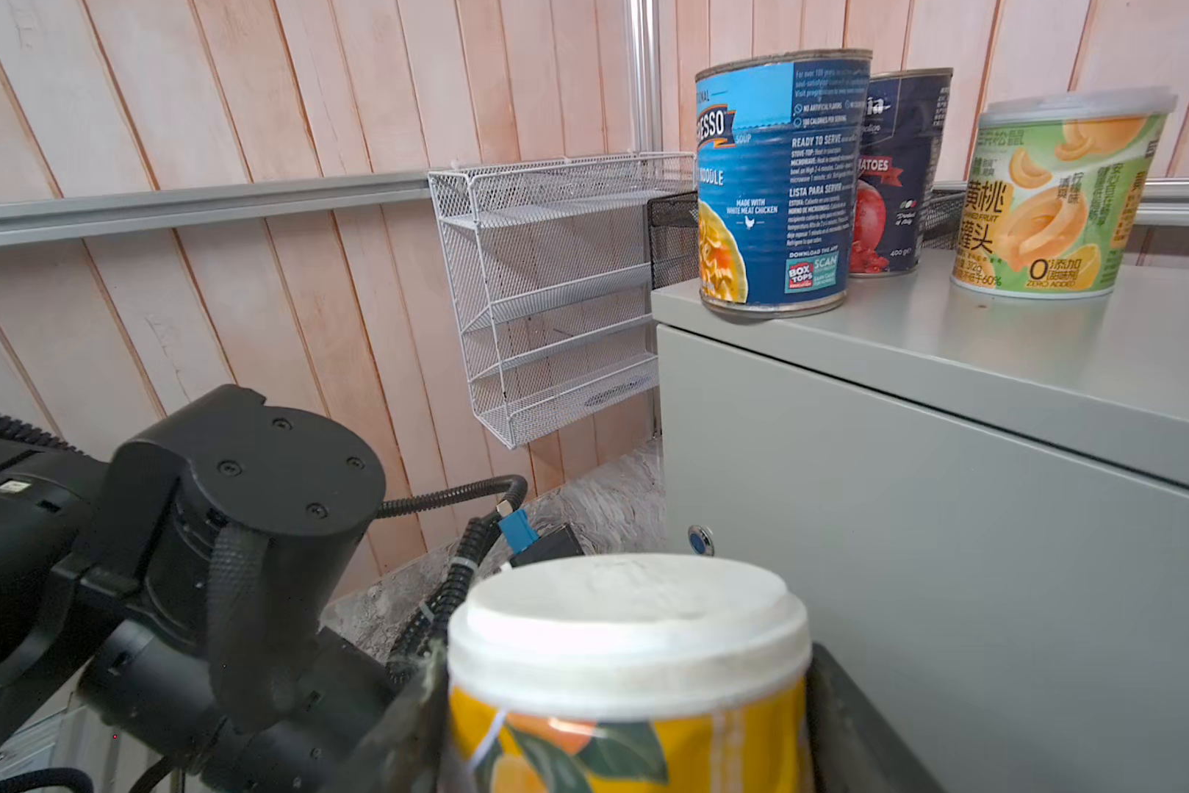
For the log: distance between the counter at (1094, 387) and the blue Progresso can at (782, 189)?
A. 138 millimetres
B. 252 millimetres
A.
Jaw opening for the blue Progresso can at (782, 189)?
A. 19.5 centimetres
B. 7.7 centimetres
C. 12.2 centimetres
B.
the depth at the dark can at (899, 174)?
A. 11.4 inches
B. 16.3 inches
A.
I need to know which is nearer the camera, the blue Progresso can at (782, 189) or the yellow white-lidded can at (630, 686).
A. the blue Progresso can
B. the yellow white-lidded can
B.
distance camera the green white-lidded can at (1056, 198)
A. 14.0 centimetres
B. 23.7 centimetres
B.
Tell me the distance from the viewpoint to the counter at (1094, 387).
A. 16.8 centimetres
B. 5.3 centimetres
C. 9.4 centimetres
A.
